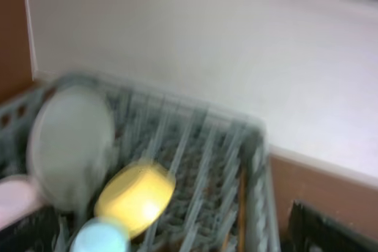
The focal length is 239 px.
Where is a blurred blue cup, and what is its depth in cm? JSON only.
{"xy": [98, 242], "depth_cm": 25.1}
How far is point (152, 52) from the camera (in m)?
0.595
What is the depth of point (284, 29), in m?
0.498
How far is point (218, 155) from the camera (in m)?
0.556
